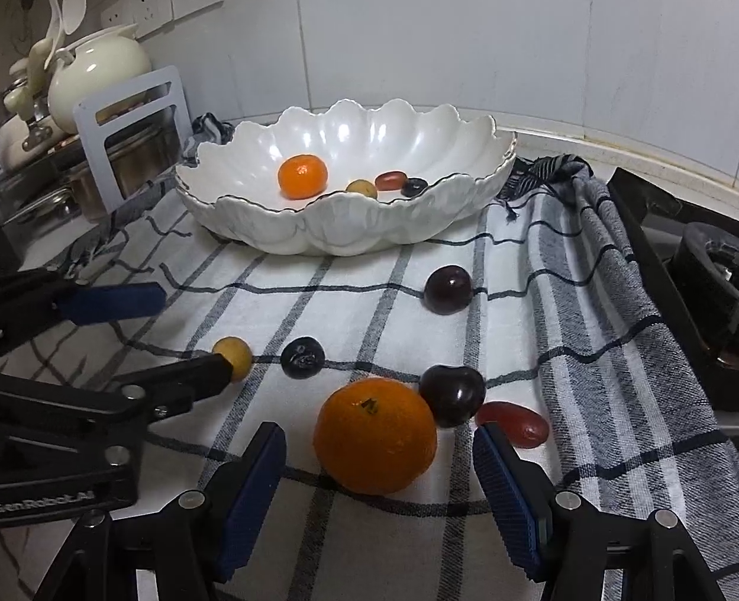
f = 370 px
Prompt: From the camera's point of view, is point 565,106 or point 575,569 farther away?
Response: point 565,106

Prompt: In terms of depth, which comes first from the camera: point 204,156 or point 493,355?
Response: point 493,355

Prompt: Which of point 170,152 and point 152,321 is the camera farther from?
Response: point 170,152

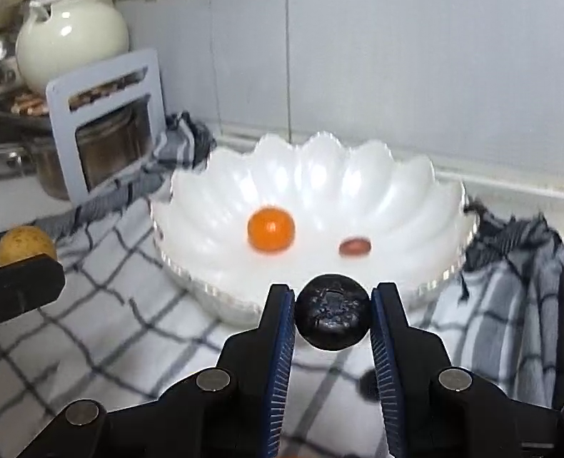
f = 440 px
Prompt: From the camera's point of view, is point 346,28 or point 279,101 farther away?
Response: point 279,101

Prompt: In terms of depth, which comes first from the camera: point 514,269 or point 37,252?
Response: point 37,252

Prompt: Which of point 243,404 and point 143,317 is the camera farther from?
Response: point 143,317

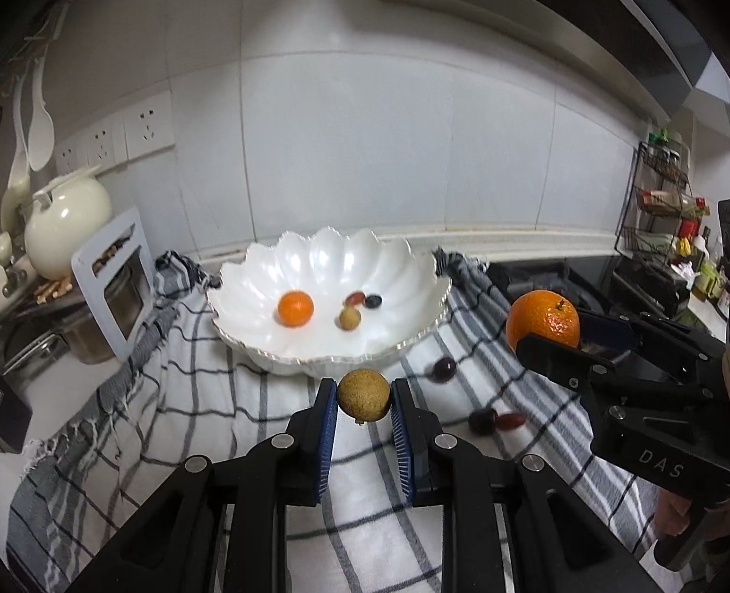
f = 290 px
Prompt: From the camera's point of view, is point 450,444 or point 507,150 farther away?
Response: point 507,150

Prompt: In terms of depth, which comes first from the camera: point 407,421 or point 213,113?
Response: point 407,421

Prompt: Which of point 192,209 and point 549,442 is the camera farther from?
Response: point 192,209

